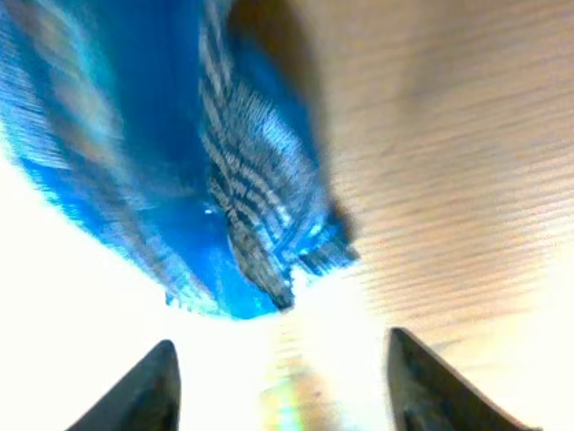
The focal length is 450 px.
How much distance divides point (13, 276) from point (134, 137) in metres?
0.07

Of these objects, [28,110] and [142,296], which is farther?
[142,296]

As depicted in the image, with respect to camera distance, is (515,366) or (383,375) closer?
(383,375)

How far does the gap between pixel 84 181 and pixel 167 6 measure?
1.71 inches

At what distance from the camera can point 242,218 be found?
0.12 m

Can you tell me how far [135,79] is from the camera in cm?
8.5

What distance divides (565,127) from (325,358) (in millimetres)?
133

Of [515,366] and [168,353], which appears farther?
[515,366]

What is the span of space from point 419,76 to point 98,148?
0.07 meters

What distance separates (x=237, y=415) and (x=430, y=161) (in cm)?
17.5

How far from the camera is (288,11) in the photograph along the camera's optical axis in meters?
0.09

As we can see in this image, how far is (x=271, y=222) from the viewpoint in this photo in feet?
0.39

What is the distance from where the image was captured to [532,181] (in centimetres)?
14.0

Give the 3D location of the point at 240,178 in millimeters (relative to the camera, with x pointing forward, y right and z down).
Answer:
(106, -11, -9)

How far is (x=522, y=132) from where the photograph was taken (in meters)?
0.12

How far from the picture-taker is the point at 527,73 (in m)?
0.11

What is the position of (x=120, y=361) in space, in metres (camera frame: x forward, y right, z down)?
(0.176, -0.066, 0.058)

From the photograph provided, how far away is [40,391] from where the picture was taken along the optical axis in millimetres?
184

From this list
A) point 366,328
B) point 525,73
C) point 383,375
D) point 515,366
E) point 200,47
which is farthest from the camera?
point 515,366

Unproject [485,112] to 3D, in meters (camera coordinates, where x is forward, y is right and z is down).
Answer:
(0.117, 0.051, -0.027)

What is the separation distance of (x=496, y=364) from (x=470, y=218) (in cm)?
13.3

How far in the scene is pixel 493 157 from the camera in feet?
0.42

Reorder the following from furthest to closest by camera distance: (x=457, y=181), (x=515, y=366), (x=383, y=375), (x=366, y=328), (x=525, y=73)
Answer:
(x=515, y=366) → (x=383, y=375) → (x=366, y=328) → (x=457, y=181) → (x=525, y=73)
